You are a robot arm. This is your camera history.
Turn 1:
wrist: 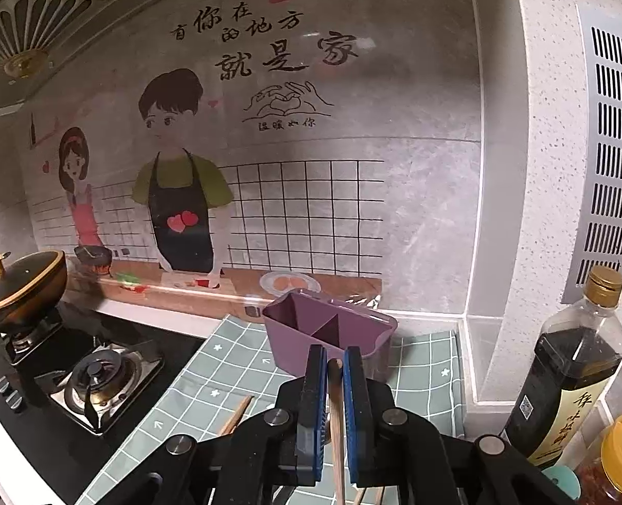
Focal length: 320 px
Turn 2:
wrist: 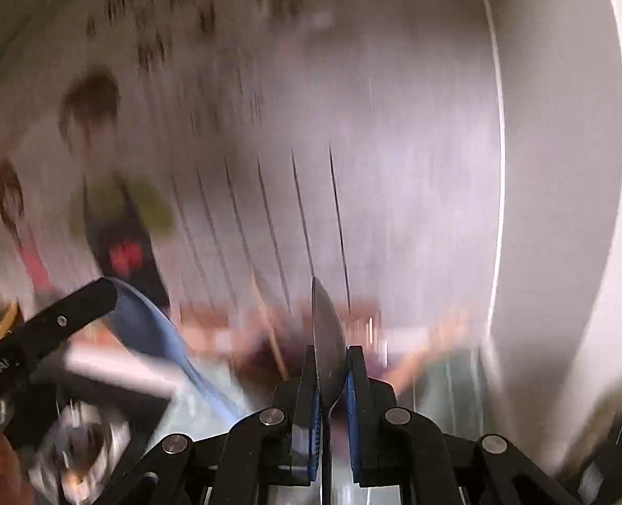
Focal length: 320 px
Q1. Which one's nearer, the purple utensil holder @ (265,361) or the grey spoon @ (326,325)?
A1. Of the purple utensil holder @ (265,361) and the grey spoon @ (326,325), the one in front from the camera's view is the grey spoon.

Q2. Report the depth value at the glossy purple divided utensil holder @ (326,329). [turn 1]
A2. The camera is separated from the glossy purple divided utensil holder @ (326,329) by 44.6 cm.

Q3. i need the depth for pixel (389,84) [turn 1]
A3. In camera coordinates, pixel (389,84) has a depth of 39.4 cm.

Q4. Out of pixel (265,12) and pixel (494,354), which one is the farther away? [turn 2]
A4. When pixel (265,12) and pixel (494,354) are compared by camera distance, the farther is pixel (494,354).

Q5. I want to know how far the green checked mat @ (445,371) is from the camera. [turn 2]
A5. The green checked mat @ (445,371) appears at a camera distance of 37.9 cm.

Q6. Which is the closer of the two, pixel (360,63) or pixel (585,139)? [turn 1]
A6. Between pixel (360,63) and pixel (585,139), the one closer to the camera is pixel (585,139).

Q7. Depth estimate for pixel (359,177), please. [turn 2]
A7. The z-distance from the camera to pixel (359,177) is 32.8 cm.

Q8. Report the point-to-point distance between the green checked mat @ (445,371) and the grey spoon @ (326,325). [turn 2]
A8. The real-world distance between the green checked mat @ (445,371) and the grey spoon @ (326,325) is approximately 34.1 cm.

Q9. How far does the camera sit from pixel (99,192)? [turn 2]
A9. The depth of pixel (99,192) is 40.9 cm.

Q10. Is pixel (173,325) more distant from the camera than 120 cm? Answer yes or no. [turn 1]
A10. no

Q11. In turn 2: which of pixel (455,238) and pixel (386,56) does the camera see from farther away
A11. Comparing how far pixel (455,238) and pixel (386,56) are from the camera, the farther is pixel (455,238).

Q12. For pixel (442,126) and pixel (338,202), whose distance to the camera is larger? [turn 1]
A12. Out of pixel (442,126) and pixel (338,202), the one further from the camera is pixel (338,202).

